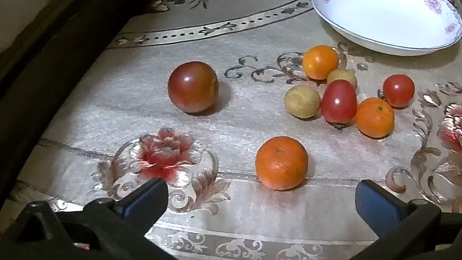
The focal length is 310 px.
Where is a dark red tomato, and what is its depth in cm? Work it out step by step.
Pixel: (192, 87)
Endpoints: (193, 61), (193, 114)
Size in the image = 114 − 61 = 53 px
Physical size ≈ 4.2 cm
Distance = focal length × physical size ÷ size in the image = 310 × 4.2 ÷ 53 = 24.6 cm
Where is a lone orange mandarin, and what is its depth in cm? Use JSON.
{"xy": [281, 163], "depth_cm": 18.4}
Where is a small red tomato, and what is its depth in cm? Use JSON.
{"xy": [399, 89], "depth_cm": 23.4}
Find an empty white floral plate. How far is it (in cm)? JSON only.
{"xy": [387, 14], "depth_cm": 34.1}
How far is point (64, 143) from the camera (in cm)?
22.1
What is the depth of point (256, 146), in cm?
22.4
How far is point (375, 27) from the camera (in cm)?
32.3
